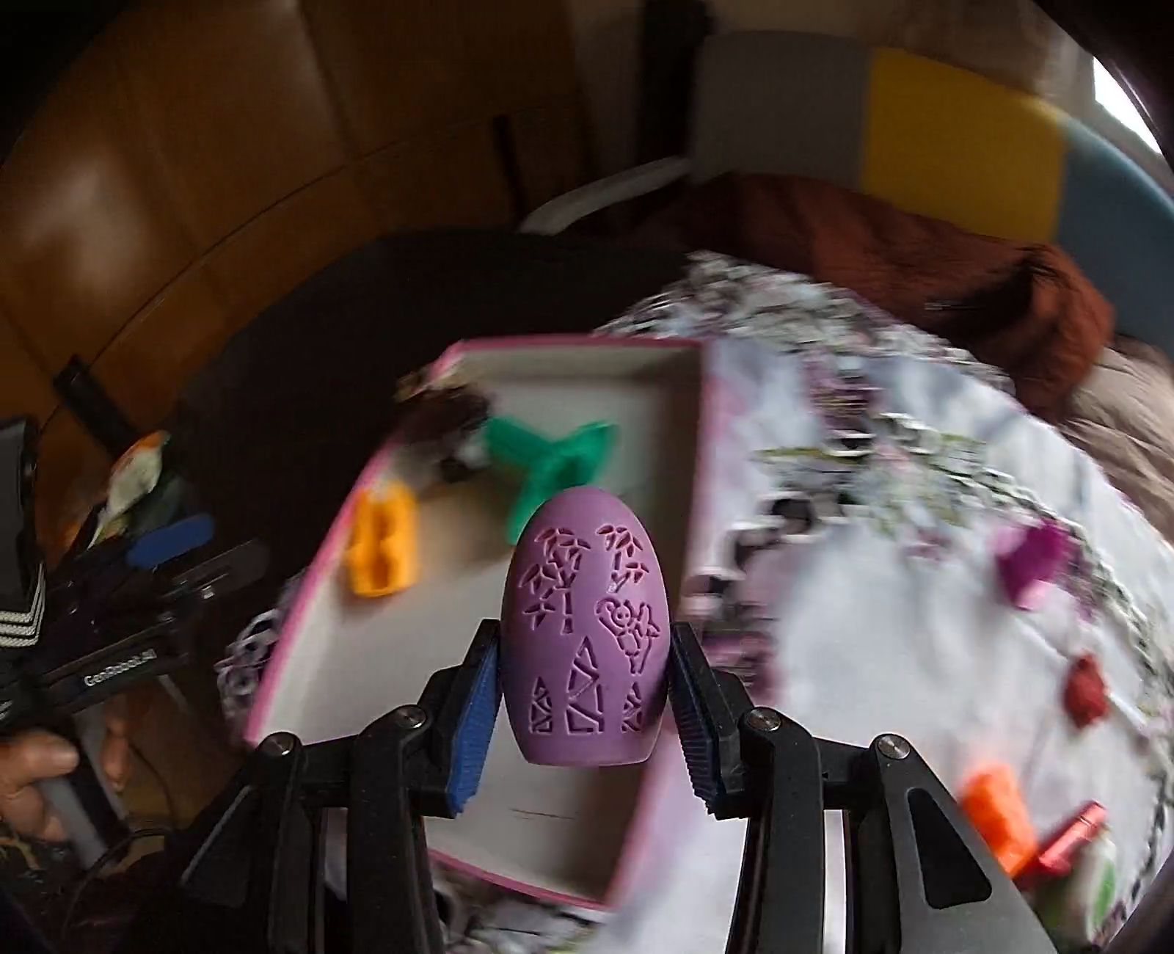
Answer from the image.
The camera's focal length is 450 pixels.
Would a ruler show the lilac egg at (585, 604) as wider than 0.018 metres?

Yep

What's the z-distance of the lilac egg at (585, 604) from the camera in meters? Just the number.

0.100

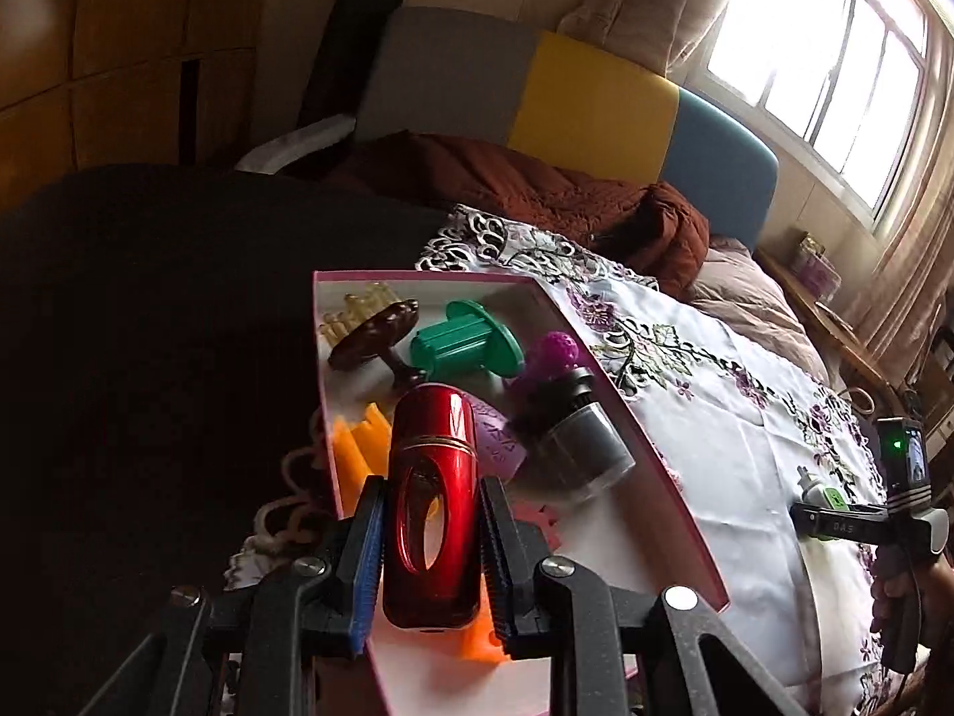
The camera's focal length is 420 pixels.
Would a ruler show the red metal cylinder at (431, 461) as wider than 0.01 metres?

Yep

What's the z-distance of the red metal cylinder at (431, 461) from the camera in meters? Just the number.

0.108

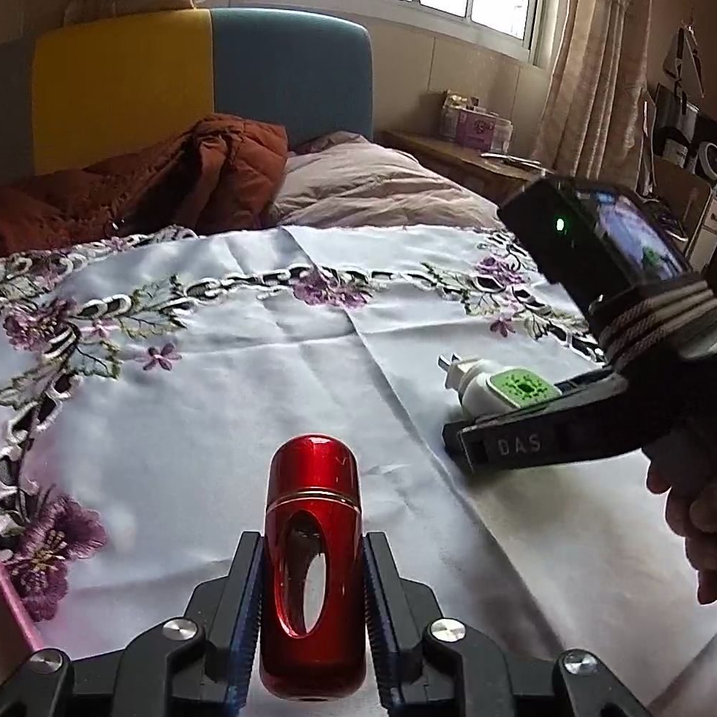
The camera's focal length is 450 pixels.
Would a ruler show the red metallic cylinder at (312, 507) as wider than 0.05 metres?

Nope

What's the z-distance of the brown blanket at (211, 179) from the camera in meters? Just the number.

0.559

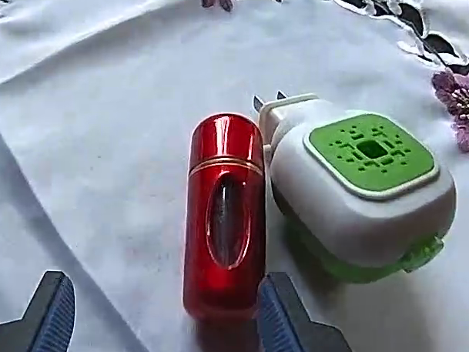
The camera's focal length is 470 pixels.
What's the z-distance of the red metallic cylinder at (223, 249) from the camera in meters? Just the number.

0.137

